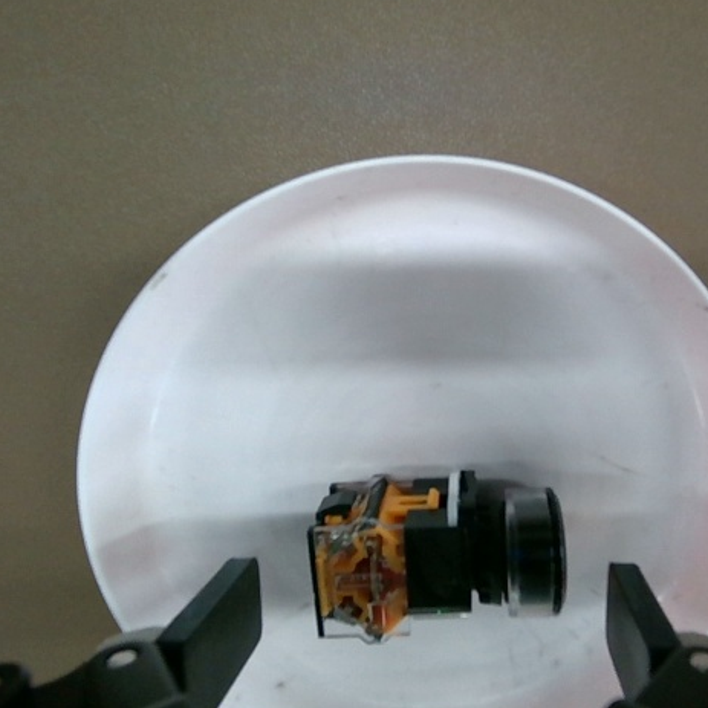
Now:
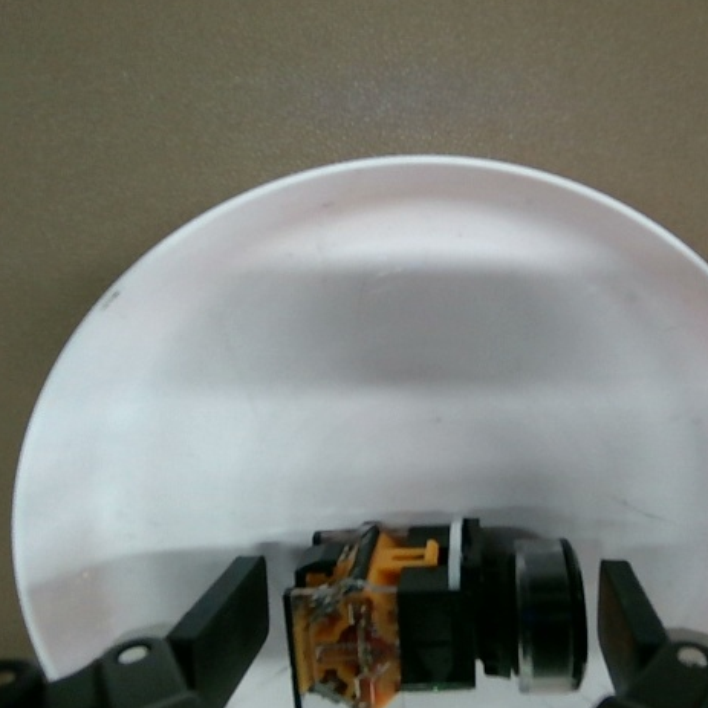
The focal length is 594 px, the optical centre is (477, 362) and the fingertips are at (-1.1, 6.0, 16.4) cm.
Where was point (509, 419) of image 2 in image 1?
[500, 384]
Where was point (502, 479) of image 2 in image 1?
[494, 436]
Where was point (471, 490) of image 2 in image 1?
[467, 445]
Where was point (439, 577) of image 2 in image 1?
[439, 517]
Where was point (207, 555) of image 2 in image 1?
[236, 505]
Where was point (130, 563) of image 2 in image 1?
[172, 511]
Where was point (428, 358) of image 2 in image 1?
[429, 331]
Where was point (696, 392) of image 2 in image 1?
[664, 360]
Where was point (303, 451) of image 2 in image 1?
[321, 413]
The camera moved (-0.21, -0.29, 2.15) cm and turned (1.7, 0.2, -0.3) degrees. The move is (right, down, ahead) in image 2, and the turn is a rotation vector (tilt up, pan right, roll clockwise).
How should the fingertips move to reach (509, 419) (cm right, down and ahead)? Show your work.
In image 1: (500, 384)
Lens distortion: small
Without the rotation = (500, 384) rotated by (-1.7, -0.2, 0.3) degrees = (498, 402)
Disparity in y = 402 − 419 = -17 px
Pixels from centre = 402 − 362 = 40 px
Depth = (focal length × move down − pixels from centre × move ahead) / disparity = (594 × (-0.29) − 40 × 2.15) / (-17) = (-172.26 − 86) / (-17) = -258.26 / (-17) = 15.2 cm
Right of the camera = (x − centre x) × depth / focal length = (509 − 477) × 15.2 / 594 = 0.8 cm
Down from the camera = (y − centre y) × depth / focal length = (419 − 362) × 15.2 / 594 = 1.5 cm
From the fingertips = (right, down, depth) − fingertips = (0.8, 1.5, 15.2) − (-1.1, 6.0, 16.4) = (1.9, -4.5, -1.2) cm
Is that point where the fingertips would close? no
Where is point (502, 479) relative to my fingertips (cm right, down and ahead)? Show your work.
In image 1: (494, 436)
Lens distortion: small
Without the rotation = (494, 436) rotated by (-1.7, -0.2, 0.3) degrees = (492, 454)
Disparity in y = 454 − 479 = -25 px
Pixels from centre = 454 − 362 = 92 px
Depth = (focal length × move down − pixels from centre × move ahead) / disparity = (594 × (-0.29) − 92 × 2.15) / (-25) = (-172.26 − 197.8) / (-25) = -370.06 / (-25) = 14.8 cm
Right of the camera = (x − centre x) × depth / focal length = (502 − 477) × 14.8 / 594 = 0.6 cm
Down from the camera = (y − centre y) × depth / focal length = (479 − 362) × 14.8 / 594 = 2.9 cm
From the fingertips = (right, down, depth) − fingertips = (0.6, 2.9, 14.8) − (-1.1, 6.0, 16.4) = (1.7, -3.1, -1.6) cm
Is that point where the fingertips would close? no
